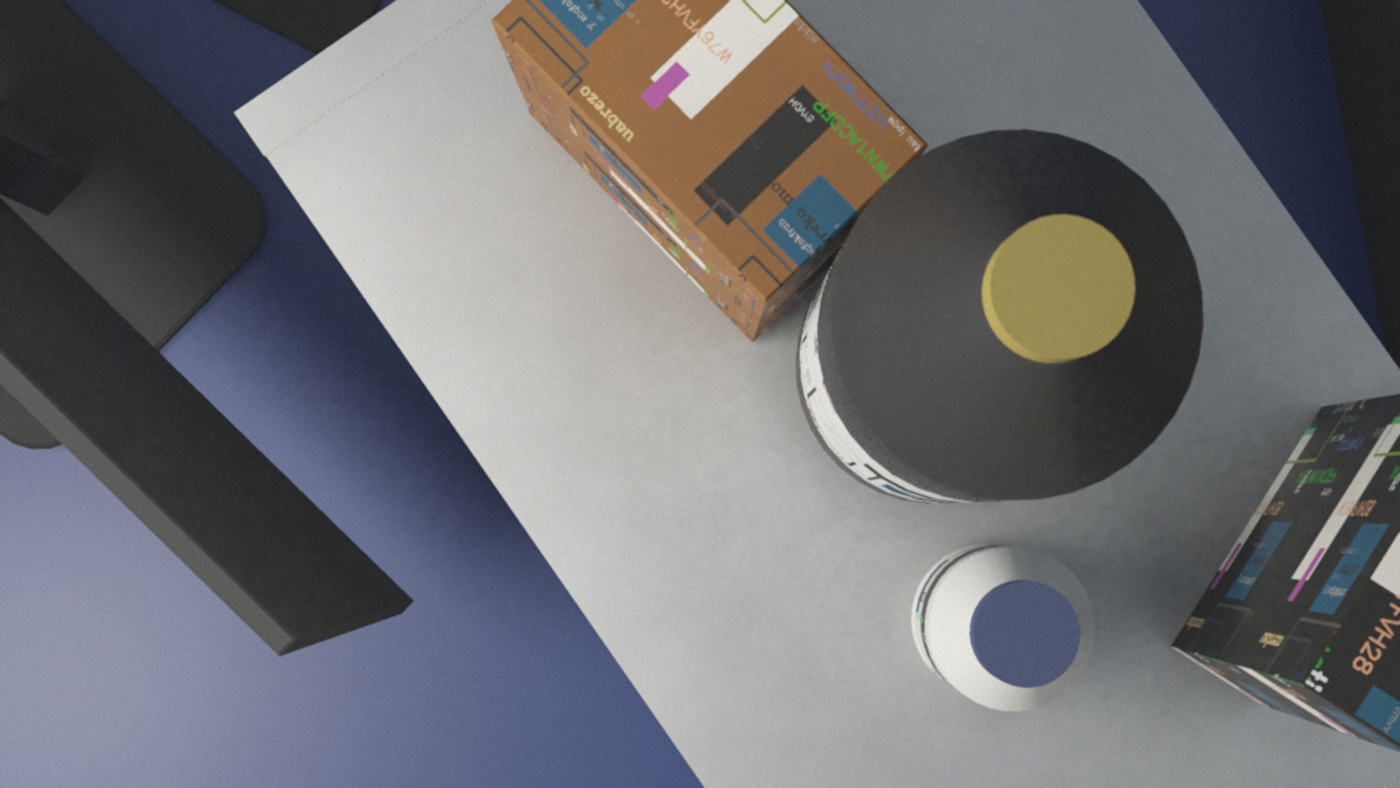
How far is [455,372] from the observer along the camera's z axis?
86.9 cm

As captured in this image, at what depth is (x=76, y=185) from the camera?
129.3 centimetres

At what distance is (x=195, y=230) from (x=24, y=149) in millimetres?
127

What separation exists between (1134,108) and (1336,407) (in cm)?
11.6

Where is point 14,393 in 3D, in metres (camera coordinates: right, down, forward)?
(-0.217, 0.000, 0.854)

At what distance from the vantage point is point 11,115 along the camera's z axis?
1259mm

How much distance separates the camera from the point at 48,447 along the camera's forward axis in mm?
1291

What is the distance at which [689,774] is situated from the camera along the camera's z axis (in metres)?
1.292

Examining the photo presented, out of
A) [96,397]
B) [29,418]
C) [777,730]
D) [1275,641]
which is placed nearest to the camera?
[1275,641]

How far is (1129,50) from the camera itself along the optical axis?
2.867 ft

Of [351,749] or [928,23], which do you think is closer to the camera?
[928,23]

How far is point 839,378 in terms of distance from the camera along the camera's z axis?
2.128ft

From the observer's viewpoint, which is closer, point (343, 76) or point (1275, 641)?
point (1275, 641)

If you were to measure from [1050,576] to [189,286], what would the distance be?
0.626 meters

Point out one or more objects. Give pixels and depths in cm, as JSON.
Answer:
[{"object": "bottle", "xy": [1001, 324], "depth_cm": 55.8}]

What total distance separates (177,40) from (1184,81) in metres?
0.601

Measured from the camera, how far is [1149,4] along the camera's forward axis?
1.309 m

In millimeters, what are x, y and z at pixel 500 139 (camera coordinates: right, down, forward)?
(-64, -82, 872)
